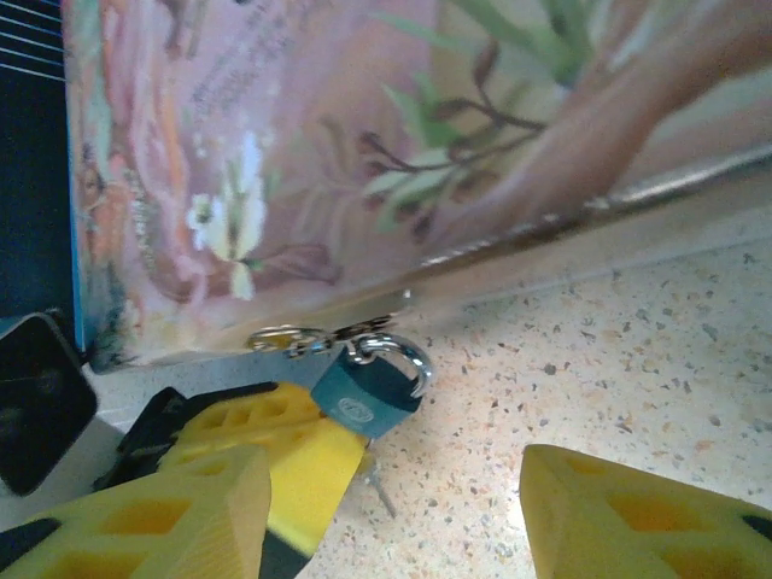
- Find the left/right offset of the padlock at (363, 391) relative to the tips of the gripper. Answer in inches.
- left 0.3 in
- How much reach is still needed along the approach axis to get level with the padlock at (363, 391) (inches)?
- approx. 1.3 in
